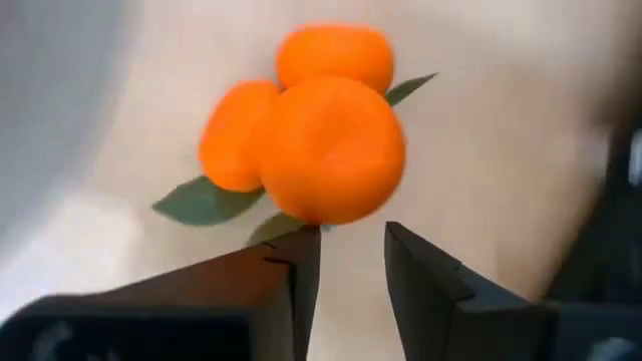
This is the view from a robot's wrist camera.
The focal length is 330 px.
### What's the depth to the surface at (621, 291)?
The surface at (621, 291) sits about 15.5 centimetres away.

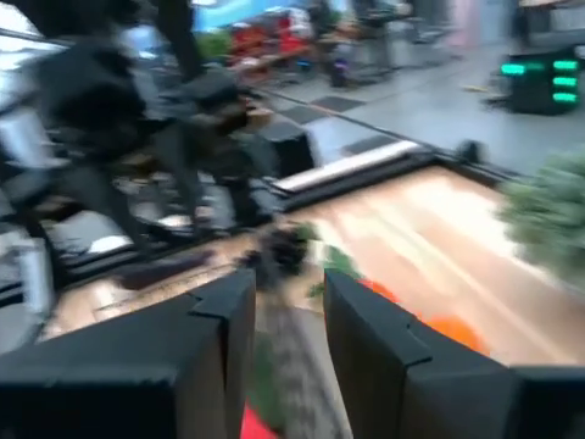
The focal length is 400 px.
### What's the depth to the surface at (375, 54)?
The surface at (375, 54) sits about 518.0 centimetres away.

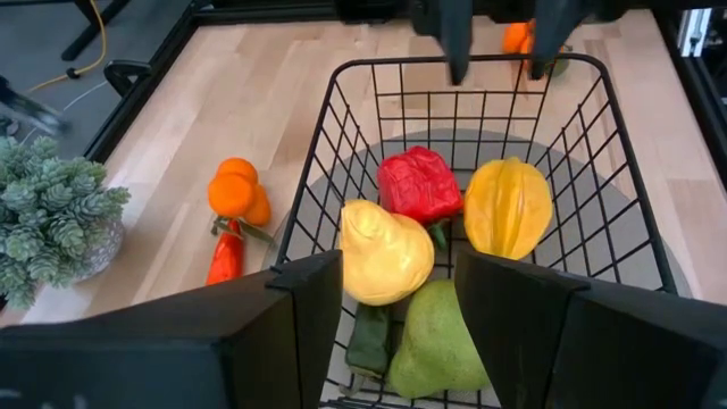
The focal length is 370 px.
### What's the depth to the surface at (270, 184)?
The surface at (270, 184) sits about 43.8 centimetres away.

